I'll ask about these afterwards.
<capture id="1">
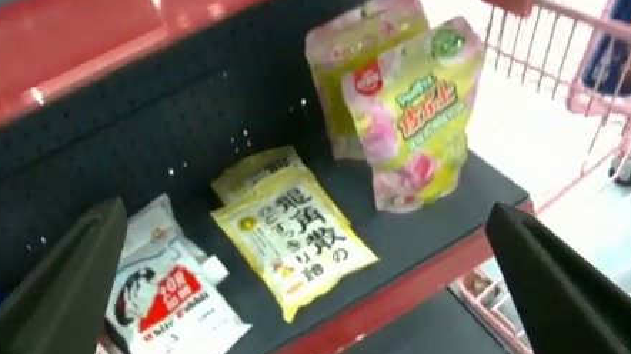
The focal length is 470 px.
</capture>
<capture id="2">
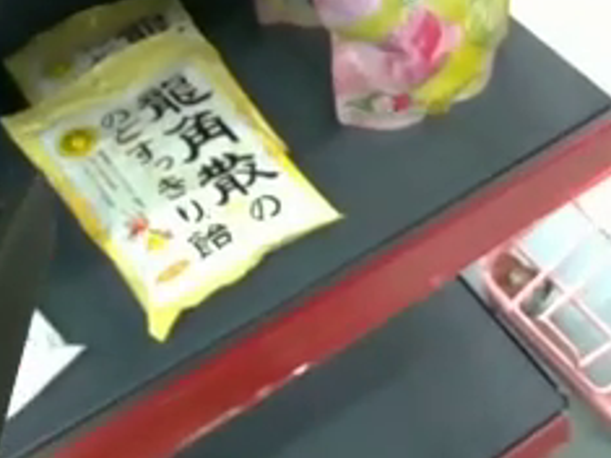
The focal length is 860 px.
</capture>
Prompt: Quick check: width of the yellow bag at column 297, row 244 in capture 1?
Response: Looks like 13.6 centimetres.

